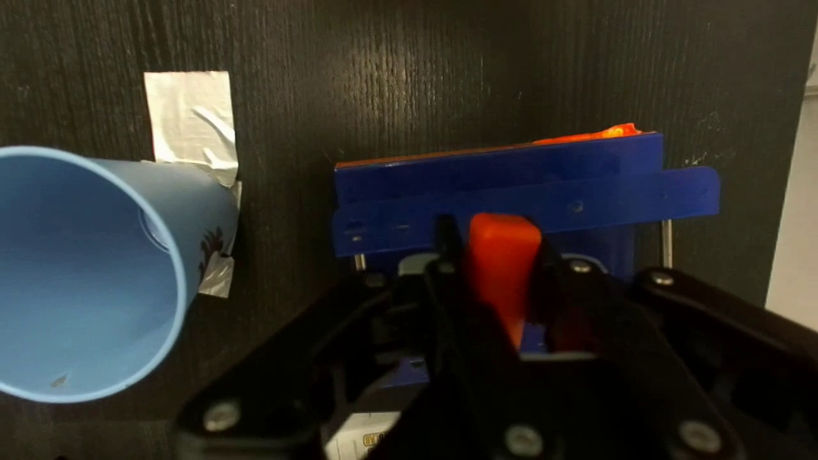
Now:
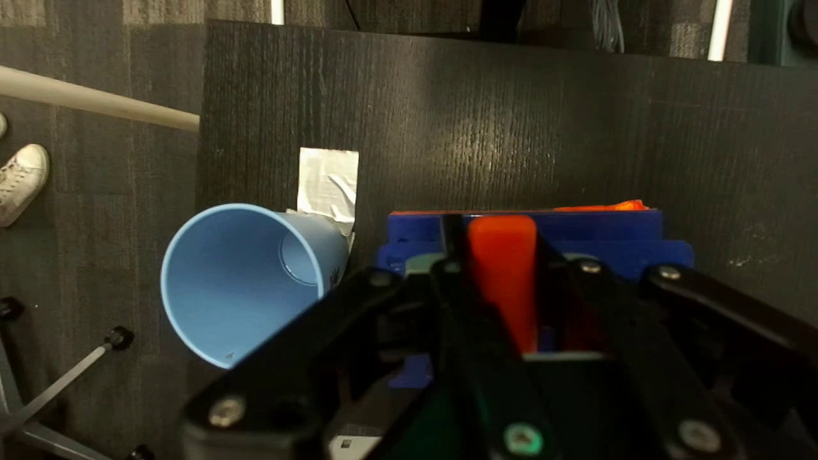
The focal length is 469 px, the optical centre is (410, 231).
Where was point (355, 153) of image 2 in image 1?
[224, 74]
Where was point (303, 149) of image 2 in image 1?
[148, 75]
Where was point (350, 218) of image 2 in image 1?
[232, 163]
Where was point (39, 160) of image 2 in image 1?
out of view
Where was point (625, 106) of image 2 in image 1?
out of view
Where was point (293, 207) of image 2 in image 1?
[149, 157]
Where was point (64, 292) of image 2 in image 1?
out of view
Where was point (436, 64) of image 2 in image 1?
out of view
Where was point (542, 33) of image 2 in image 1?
out of view
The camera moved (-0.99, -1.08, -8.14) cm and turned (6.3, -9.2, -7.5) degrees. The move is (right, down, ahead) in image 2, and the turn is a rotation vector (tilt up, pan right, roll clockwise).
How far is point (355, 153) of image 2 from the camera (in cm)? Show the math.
Match in image 1: (224, 74)
Lens distortion: small
Without the rotation = (224, 74) rotated by (-6.3, 9.2, 7.5) degrees = (328, 119)
Parallax in y = 119 - 153 = -34 px
Pixels from centre = 119 - 231 = -112 px
Depth = (focal length × move down - pixels from centre × move ahead) / parallax = (469 × (-1.08) - (-112) × (-8.14)) / (-34) = (-506.52 - 911.68) / (-34) = -1418.2 / (-34) = 41.7 cm
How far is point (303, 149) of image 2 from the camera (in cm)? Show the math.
Match in image 1: (148, 75)
Lens distortion: small
Without the rotation = (148, 75) rotated by (-6.3, 9.2, 7.5) degrees = (262, 114)
Parallax in x = 262 - 303 = -41 px
Pixels from centre = 262 - 410 = -148 px
Depth = (focal length × move right - pixels from centre × move ahead) / parallax = (469 × (-0.99) - (-148) × (-8.14)) / (-41) = (-464.31 - 1204.72) / (-41) = -1669.03 / (-41) = 40.7 cm
